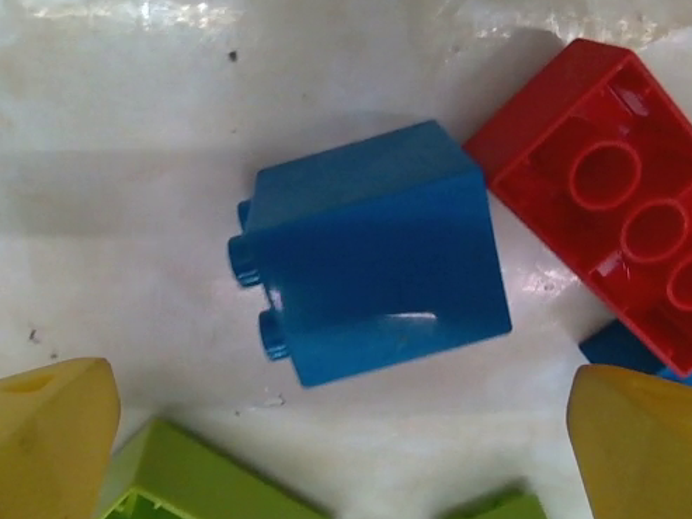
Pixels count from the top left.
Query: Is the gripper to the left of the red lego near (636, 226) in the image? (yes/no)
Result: yes
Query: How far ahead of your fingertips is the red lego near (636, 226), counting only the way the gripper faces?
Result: 0.024 metres
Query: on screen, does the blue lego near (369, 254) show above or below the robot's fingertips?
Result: above
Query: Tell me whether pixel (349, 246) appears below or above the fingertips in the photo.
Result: above
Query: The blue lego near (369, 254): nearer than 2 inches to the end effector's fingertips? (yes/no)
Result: yes
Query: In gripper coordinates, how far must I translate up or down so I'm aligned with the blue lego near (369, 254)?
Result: up: 0.024 metres
